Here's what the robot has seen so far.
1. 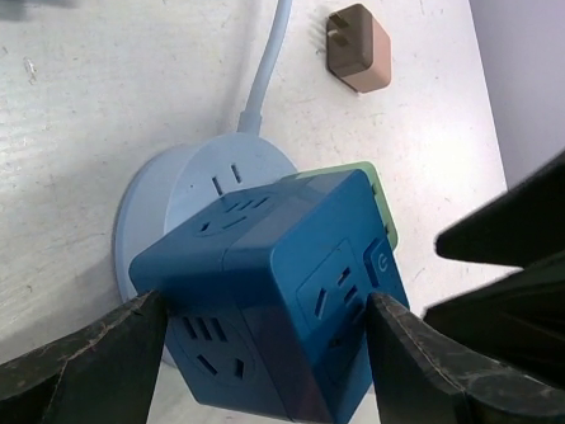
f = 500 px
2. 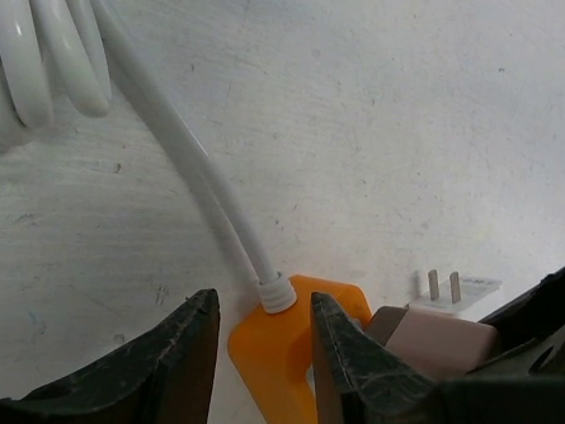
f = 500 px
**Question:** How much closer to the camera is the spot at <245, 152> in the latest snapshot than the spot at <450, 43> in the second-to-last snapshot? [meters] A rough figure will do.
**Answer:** 0.36

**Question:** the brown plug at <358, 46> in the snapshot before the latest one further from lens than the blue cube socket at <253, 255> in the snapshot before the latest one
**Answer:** Yes

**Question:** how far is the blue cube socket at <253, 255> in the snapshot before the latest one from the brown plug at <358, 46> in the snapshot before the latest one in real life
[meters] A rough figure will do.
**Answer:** 0.23

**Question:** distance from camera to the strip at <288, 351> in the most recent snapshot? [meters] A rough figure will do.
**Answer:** 0.17

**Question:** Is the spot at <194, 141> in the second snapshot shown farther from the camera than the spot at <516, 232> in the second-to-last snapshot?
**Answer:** No

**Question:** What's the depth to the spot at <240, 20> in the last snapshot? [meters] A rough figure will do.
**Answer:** 0.19

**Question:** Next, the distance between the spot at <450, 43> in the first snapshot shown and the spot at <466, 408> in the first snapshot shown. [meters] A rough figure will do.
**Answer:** 0.55

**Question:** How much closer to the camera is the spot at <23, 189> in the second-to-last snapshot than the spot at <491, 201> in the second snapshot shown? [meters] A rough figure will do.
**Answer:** 0.16

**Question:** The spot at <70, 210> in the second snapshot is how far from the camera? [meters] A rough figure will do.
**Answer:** 0.15

